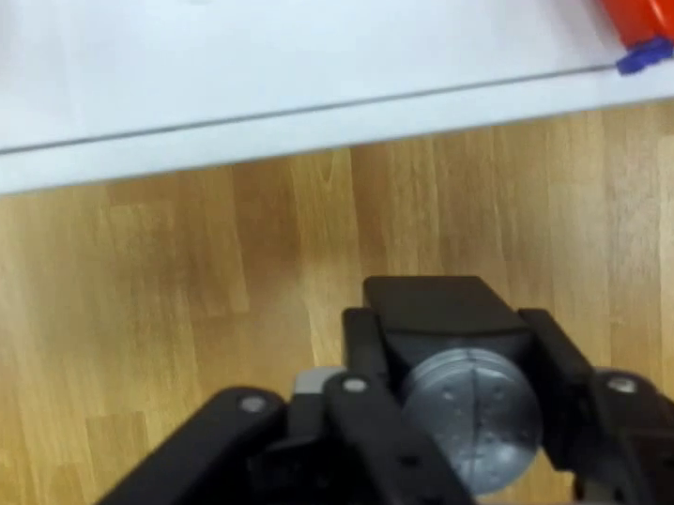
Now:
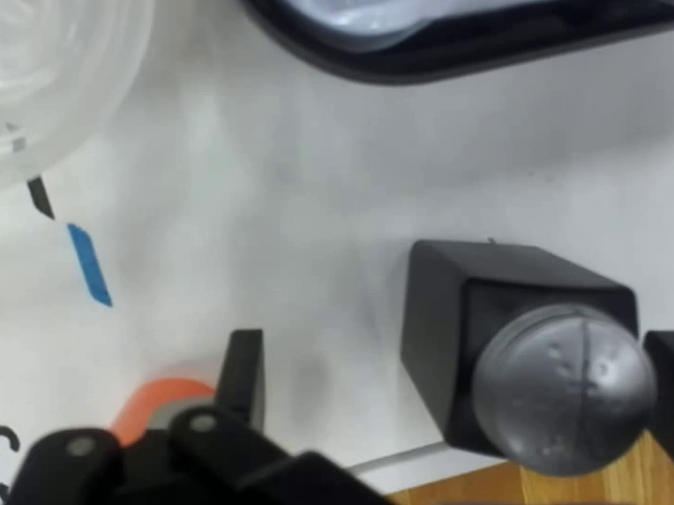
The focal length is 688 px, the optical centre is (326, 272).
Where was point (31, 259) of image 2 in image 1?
out of view
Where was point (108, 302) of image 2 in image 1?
out of view
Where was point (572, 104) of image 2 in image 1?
out of view
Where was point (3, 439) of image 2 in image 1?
out of view
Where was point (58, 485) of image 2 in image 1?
on the gripper
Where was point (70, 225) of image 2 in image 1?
out of view
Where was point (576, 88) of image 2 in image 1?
out of view
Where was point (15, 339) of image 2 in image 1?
out of view
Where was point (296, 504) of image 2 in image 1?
on the gripper
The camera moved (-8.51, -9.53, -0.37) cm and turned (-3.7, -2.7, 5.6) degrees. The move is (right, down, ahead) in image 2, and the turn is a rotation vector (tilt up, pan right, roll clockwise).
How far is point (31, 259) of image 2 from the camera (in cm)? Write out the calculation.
Match in image 1: out of view, so can't triangulate
Depth ≈ 17.5 cm
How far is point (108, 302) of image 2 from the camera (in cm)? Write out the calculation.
Match in image 1: out of view, so can't triangulate
Depth ≈ 17.8 cm
